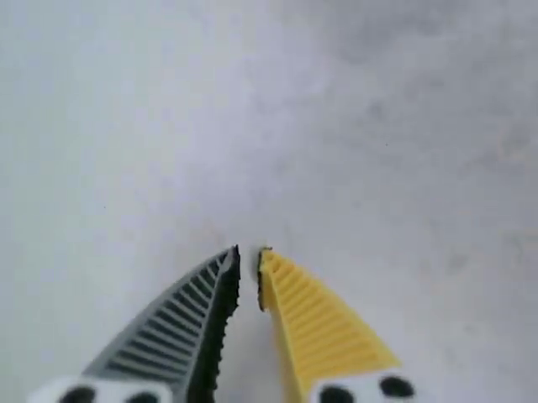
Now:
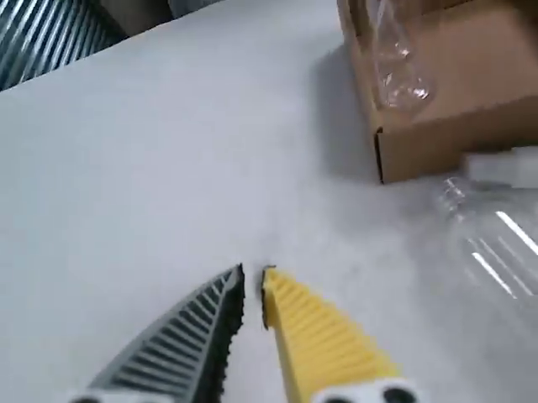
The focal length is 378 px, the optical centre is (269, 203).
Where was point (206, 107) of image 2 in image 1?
out of view
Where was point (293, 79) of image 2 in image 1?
out of view
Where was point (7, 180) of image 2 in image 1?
out of view
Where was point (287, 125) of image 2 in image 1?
out of view
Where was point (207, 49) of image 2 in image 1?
out of view
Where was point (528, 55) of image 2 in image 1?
out of view
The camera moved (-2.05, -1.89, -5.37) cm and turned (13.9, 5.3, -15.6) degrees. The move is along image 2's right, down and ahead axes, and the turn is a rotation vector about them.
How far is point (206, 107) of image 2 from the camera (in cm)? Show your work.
Same point in image 1: out of view, so can't triangulate
Estimated depth ≈ 35.1 cm
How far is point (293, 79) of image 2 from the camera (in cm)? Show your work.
Same point in image 1: out of view, so can't triangulate
Estimated depth ≈ 33.3 cm
